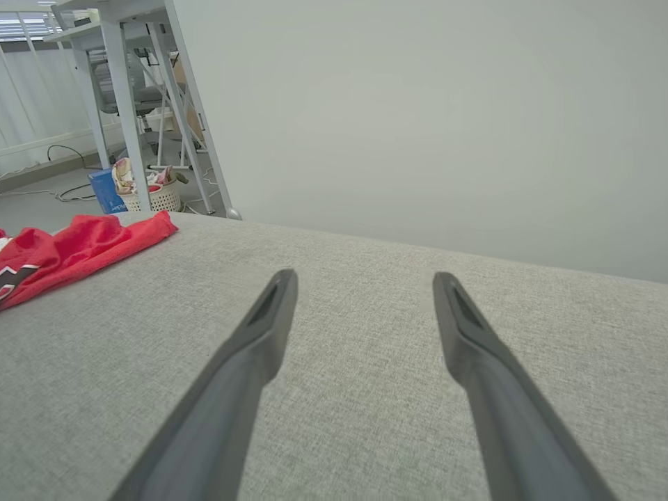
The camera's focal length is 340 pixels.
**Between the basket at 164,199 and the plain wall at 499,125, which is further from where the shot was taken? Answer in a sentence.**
The more distant is the basket.

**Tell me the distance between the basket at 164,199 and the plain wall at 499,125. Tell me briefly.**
About 1.381 m, straight-line.

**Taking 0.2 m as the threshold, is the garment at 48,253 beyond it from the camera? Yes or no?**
yes

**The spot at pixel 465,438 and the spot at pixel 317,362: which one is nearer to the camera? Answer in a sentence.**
I'd say the spot at pixel 465,438.

